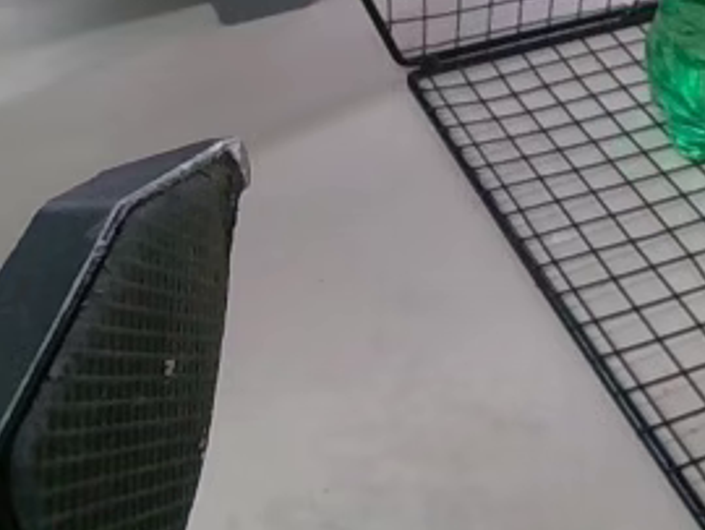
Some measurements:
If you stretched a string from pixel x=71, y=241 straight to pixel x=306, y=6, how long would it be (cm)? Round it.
39 centimetres
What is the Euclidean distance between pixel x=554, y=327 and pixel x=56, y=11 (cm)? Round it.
29 centimetres
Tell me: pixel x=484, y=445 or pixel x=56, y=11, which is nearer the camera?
pixel x=484, y=445
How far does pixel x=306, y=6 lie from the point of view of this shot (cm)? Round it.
45 centimetres
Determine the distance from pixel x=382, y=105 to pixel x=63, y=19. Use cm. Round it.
17 centimetres
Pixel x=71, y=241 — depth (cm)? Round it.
8 centimetres
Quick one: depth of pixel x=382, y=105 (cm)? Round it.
39 centimetres
